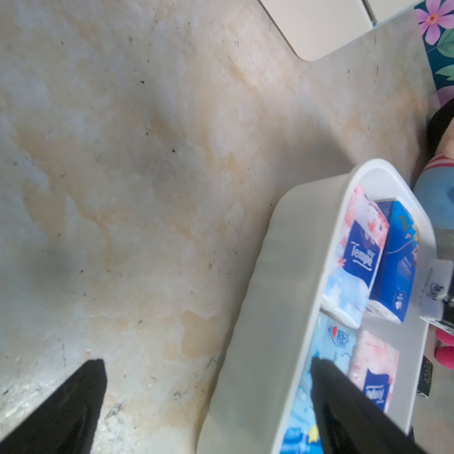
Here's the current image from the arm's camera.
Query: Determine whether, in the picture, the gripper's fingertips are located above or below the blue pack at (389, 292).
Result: The gripper's fingertips appear below the blue pack at (389, 292) in the picture.
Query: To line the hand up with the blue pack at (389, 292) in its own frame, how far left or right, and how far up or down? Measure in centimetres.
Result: The gripper should go 12.1 cm to the right and 2.7 cm down.
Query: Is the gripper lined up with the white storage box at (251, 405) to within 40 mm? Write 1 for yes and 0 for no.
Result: 0
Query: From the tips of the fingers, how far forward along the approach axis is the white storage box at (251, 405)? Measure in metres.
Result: About 0.020 m.
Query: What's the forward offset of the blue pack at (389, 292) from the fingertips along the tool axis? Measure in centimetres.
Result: 7.5 cm forward.
